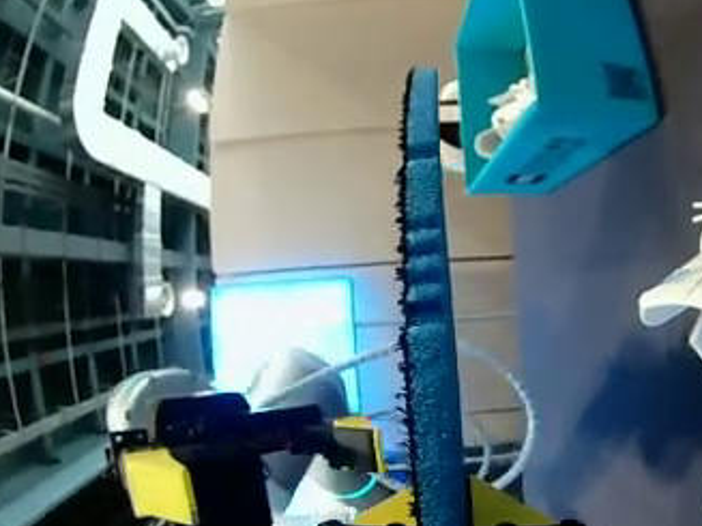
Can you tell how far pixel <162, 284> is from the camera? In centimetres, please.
~590.0 centimetres
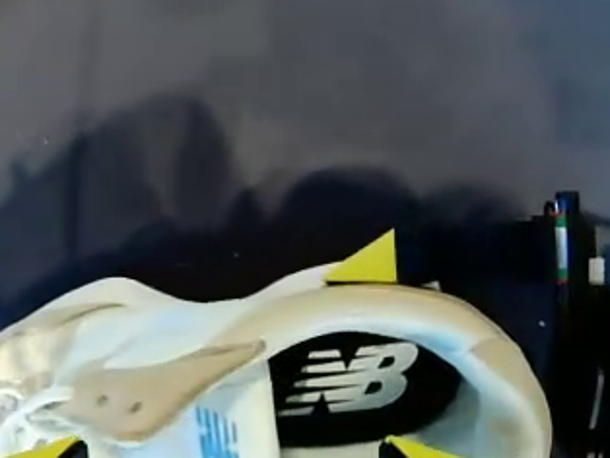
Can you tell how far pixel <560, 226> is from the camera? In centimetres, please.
~11.8 centimetres
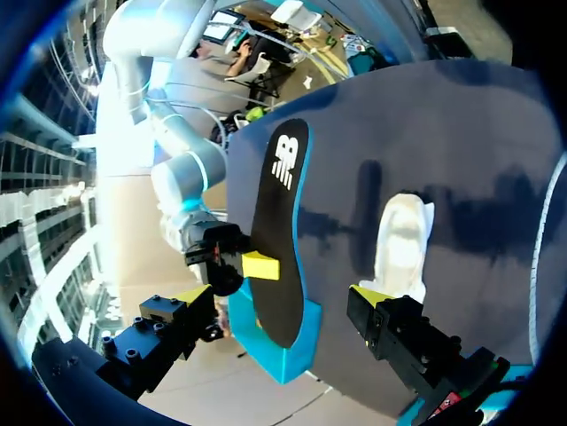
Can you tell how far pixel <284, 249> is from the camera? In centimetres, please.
~17.8 centimetres
